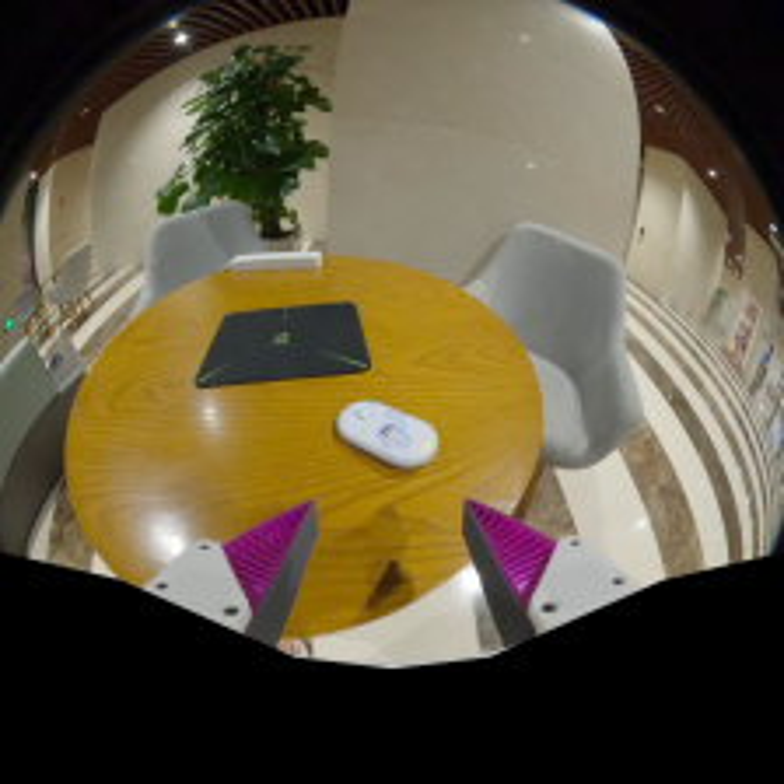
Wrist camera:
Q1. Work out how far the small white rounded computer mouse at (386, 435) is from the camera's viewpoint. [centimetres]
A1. It's 30.5 cm away.

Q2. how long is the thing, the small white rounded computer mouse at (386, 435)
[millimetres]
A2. Best guess, 107 mm.

